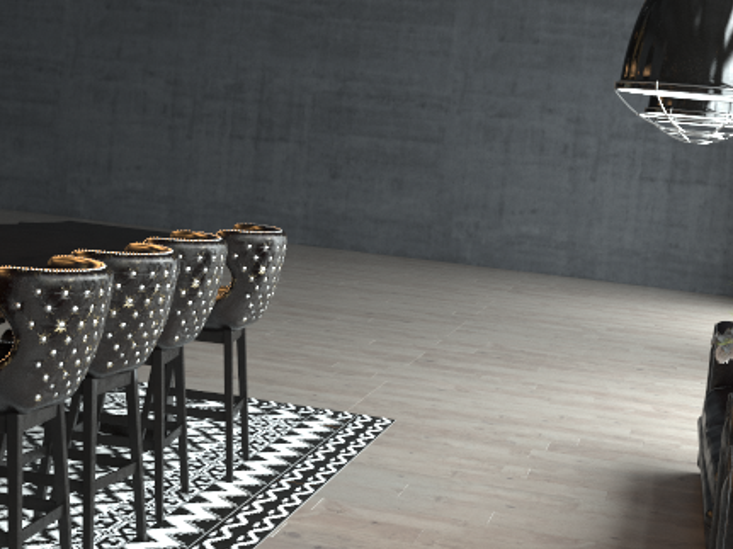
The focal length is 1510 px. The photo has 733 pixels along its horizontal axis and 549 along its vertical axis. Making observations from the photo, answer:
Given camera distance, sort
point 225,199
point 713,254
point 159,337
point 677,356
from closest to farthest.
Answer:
point 159,337
point 677,356
point 713,254
point 225,199

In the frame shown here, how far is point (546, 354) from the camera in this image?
11.4 m

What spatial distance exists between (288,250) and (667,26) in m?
14.4

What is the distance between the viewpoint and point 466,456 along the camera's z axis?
7.57 m

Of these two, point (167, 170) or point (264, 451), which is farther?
point (167, 170)

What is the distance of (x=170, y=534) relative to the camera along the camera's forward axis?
5636 mm

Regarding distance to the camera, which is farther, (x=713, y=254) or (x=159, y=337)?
(x=713, y=254)

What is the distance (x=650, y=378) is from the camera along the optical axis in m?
10.8

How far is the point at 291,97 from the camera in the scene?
18.5 meters

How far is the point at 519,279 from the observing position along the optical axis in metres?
17.0

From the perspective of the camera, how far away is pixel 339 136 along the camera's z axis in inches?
723

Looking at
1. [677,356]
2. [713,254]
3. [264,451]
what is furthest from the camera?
[713,254]

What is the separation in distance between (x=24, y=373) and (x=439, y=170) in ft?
46.0

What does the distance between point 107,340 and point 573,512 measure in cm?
255

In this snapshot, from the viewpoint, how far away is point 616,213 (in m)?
17.7

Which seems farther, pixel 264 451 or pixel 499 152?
pixel 499 152

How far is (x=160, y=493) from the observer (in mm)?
5781

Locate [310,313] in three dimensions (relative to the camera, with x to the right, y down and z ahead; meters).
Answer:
(-0.46, 0.32, 12.30)

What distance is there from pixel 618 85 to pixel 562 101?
14.5 metres

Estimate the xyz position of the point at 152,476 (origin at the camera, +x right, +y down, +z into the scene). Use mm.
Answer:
(-921, 868, 6459)

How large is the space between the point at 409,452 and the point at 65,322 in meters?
3.40

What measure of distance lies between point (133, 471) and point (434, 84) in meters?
13.1

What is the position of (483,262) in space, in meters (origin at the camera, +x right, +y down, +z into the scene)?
(1.40, -0.15, 18.12)
